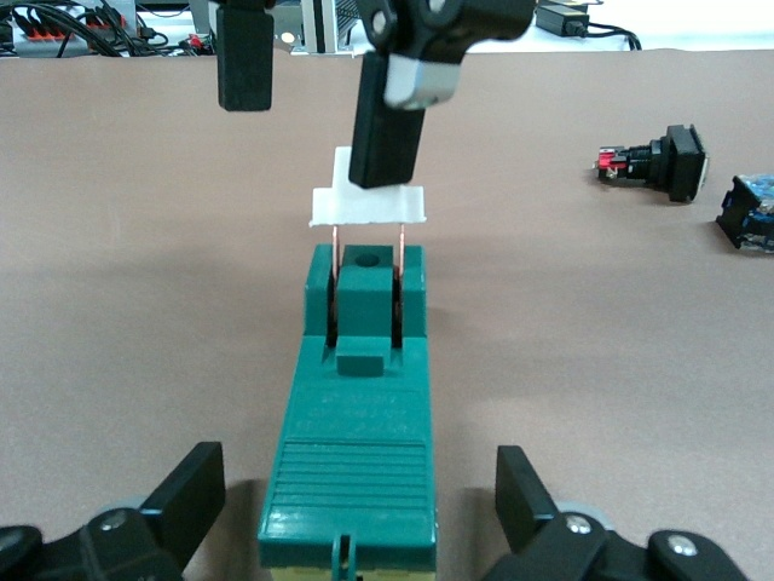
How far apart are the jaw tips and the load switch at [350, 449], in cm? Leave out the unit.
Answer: 4.3
